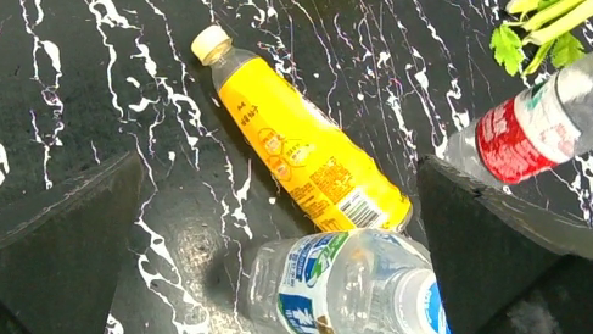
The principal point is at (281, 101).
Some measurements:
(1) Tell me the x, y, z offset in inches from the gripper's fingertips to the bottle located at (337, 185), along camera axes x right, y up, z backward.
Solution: (1.7, -1.7, -8.0)
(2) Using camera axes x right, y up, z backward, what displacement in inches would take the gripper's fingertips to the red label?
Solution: (7.3, -1.0, -8.9)
